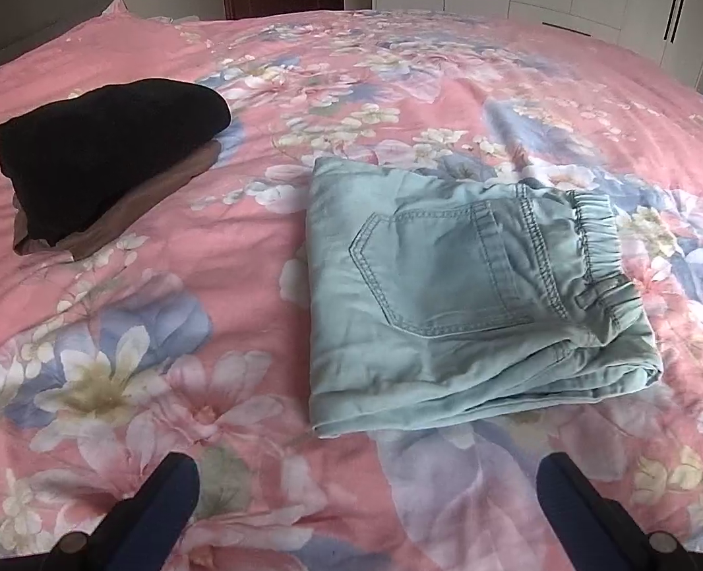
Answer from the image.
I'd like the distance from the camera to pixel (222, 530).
7.0 in
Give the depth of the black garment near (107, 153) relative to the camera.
13.5 in
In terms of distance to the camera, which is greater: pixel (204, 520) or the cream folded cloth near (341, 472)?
not in the image
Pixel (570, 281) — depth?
10.0 in
